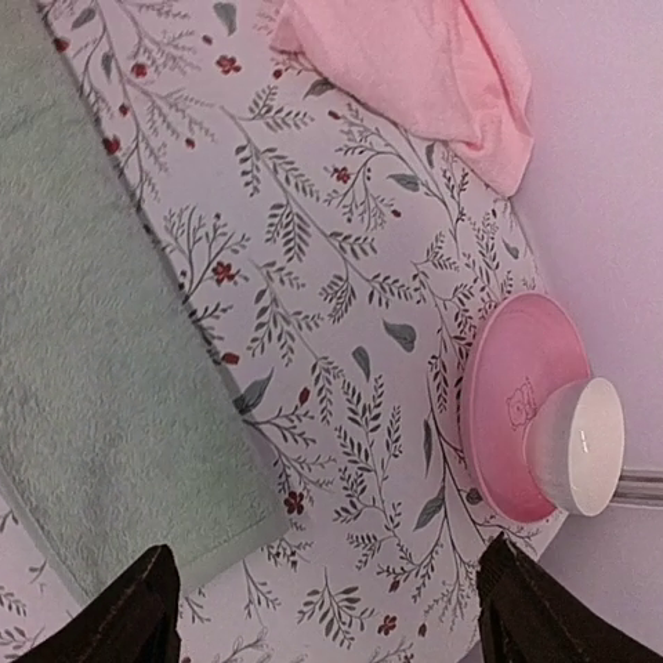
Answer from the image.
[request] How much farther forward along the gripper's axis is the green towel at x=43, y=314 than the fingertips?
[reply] Approx. 12.3 centimeters.
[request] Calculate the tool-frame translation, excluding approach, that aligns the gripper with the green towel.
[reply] 13.6 centimeters to the left / 0.8 centimeters up.
